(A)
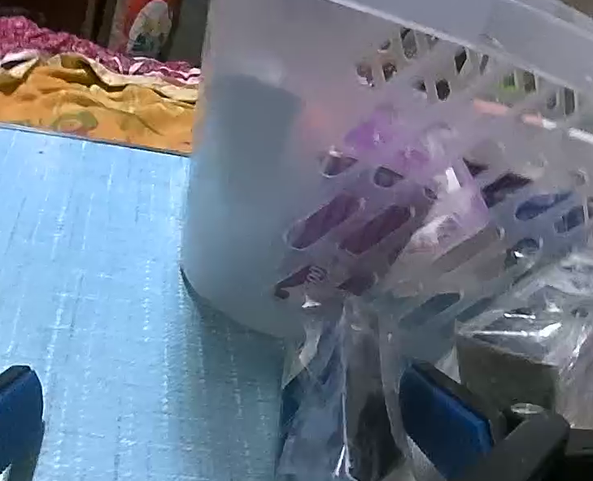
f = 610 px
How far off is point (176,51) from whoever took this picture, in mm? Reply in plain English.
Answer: 2440 millimetres, roughly.
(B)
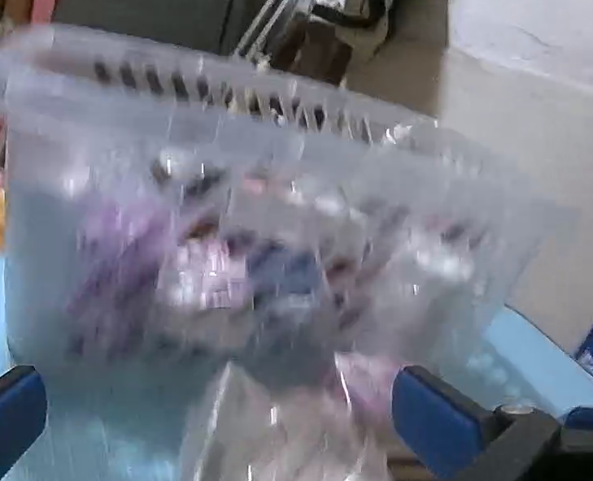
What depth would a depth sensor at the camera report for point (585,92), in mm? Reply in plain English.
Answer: The camera is 900 millimetres from point (585,92).
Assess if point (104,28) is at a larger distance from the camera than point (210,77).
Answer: Yes.
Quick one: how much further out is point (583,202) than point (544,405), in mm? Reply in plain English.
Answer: Depth difference is 537 millimetres.
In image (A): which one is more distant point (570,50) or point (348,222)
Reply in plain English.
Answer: Point (348,222) is the more distant one.
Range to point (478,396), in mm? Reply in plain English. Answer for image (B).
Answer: 344 millimetres, roughly.
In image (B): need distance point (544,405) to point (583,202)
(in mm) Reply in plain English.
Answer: I get 637 millimetres.
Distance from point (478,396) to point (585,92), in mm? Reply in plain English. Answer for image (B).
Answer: roughly 746 millimetres
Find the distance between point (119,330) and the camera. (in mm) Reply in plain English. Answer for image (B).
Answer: It's about 236 millimetres away.
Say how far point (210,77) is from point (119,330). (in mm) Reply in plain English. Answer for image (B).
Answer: Approximately 190 millimetres.
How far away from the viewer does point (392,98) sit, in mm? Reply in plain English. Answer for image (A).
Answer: 148 millimetres from the camera.
